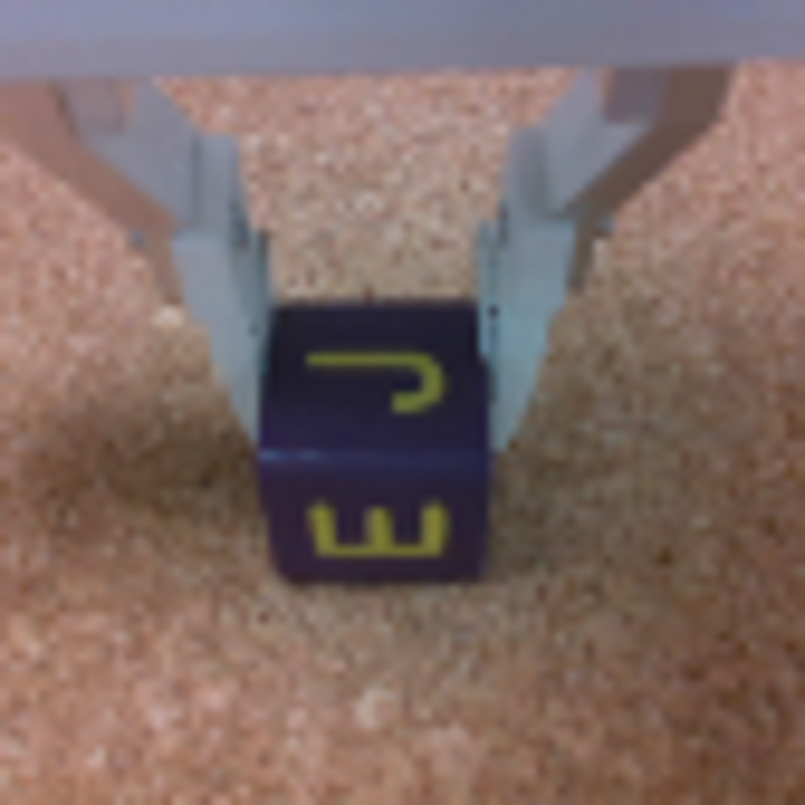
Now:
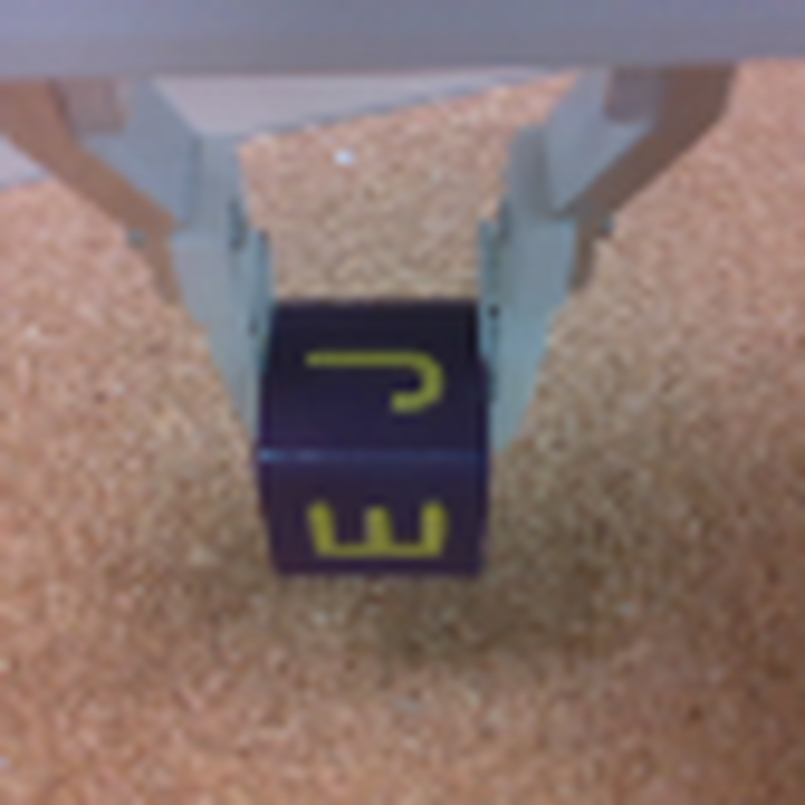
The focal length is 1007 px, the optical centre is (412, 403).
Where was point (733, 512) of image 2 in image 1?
[766, 359]
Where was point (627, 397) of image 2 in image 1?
[674, 228]
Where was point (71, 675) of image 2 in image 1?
[9, 408]
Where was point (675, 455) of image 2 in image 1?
[714, 292]
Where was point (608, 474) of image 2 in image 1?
[632, 301]
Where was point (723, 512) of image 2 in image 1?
[754, 357]
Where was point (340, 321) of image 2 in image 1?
moved
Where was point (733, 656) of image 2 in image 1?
[727, 503]
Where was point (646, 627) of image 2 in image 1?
[636, 460]
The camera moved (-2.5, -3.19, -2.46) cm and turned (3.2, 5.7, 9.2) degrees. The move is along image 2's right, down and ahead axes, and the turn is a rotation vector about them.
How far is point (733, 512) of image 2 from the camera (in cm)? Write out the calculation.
Match in image 1: (766, 359)
Lens distortion: small
Corrected for the turn = (766, 359) rotated by (-3.2, -5.7, -9.2) degrees = (650, 369)
Shift in y = 369 − 512 = -143 px
Pixels from centre = 369 − 403 = -34 px
Depth = (focal length × move down − pixels from centre × move ahead) ÷ shift = (1007 × (-3.19) − (-34) × (-2.46)) ÷ (-143) = (-3212.33 − 83.64) ÷ (-143) = -3295.97 ÷ (-143) = 23.0 cm
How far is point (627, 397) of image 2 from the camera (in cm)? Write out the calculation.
Match in image 1: (674, 228)
Lens distortion: small
Corrected for the turn = (674, 228) rotated by (-3.2, -5.7, -9.2) degrees = (542, 258)
Shift in y = 258 − 397 = -139 px
Pixels from centre = 258 − 403 = -145 px
Depth = (focal length × move down − pixels from centre × move ahead) ÷ shift = (1007 × (-3.19) − (-145) × (-2.46)) ÷ (-139) = (-3212.33 − 356.7) ÷ (-139) = -3569.03 ÷ (-139) = 25.7 cm
